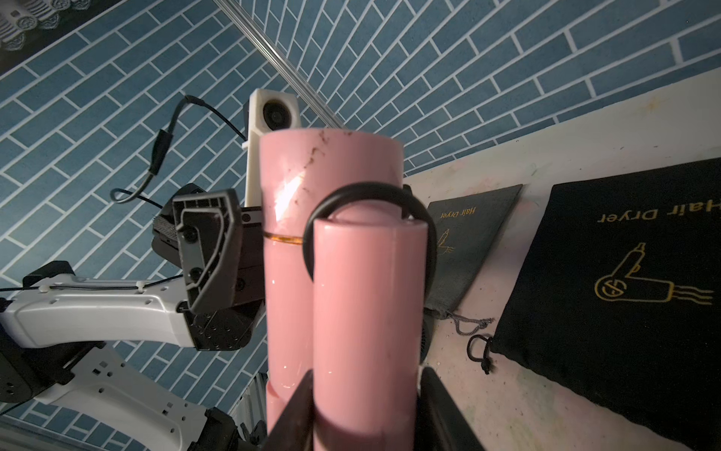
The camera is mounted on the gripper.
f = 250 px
The estimated depth of pixel (x=498, y=210) from the camera is 16.6 inches.
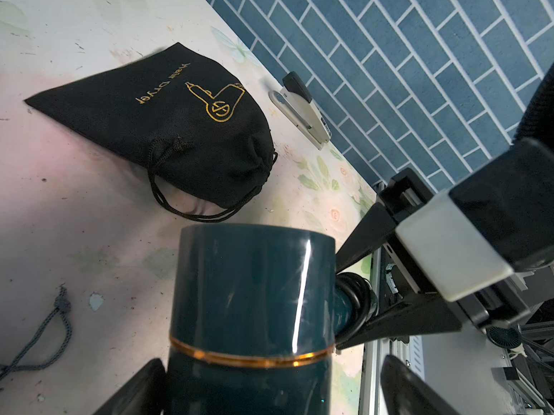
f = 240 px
The estimated depth of pixel (x=348, y=153) from the camera is 27.1 inches.
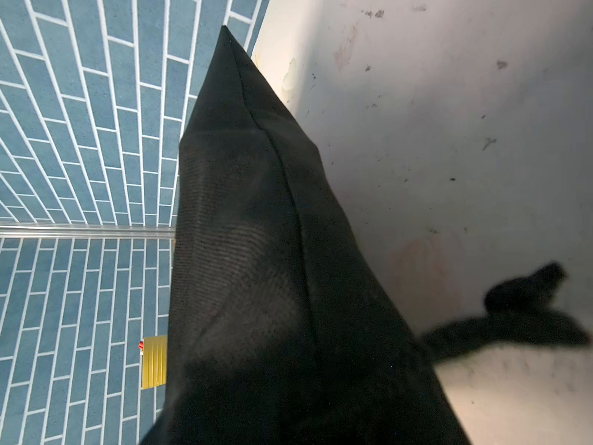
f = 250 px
The estimated depth of pixel (x=45, y=317) from the camera is 25.0 inches.
